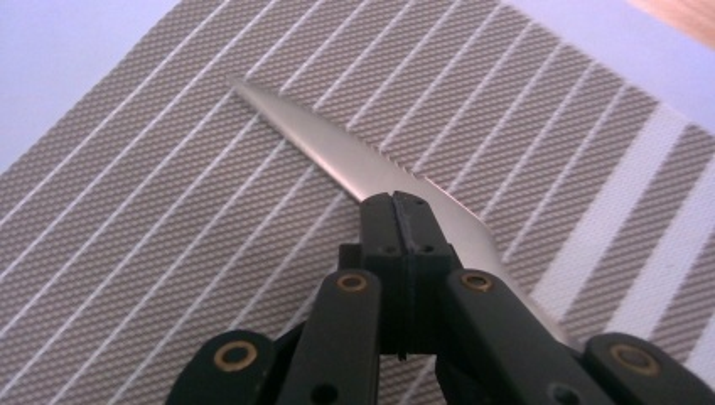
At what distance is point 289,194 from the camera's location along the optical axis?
0.373ft

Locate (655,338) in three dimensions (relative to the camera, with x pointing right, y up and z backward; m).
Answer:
(0.086, -0.040, -0.105)

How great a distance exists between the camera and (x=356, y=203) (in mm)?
113

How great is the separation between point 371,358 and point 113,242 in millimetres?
96

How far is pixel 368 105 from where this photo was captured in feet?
0.40

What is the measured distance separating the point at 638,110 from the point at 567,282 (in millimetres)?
64

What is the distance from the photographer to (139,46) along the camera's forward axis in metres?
0.12

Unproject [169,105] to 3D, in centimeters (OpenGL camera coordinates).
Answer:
(-6.2, 3.2, -12.0)

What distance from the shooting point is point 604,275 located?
4.30 inches

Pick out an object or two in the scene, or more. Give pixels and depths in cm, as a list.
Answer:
- knife [354, 166]: 11.6 cm
- striped mat [152, 220]: 11.2 cm

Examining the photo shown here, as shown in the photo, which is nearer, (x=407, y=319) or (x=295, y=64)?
(x=407, y=319)

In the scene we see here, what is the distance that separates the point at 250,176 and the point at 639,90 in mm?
132

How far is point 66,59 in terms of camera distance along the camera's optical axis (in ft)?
0.40

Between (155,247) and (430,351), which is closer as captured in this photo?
(430,351)

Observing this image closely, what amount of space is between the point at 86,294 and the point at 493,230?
0.403 feet

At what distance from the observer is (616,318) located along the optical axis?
10.7 cm

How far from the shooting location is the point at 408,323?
0.08 metres
